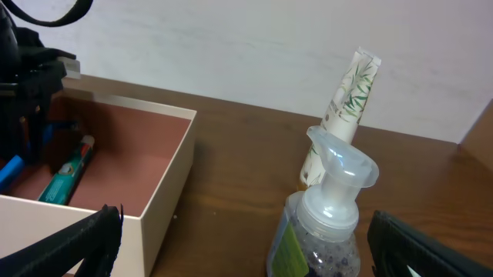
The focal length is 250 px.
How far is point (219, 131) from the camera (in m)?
0.482
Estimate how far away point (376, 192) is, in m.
0.400
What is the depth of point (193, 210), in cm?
31.0
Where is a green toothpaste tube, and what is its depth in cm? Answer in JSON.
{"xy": [57, 192], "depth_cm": 27.9}
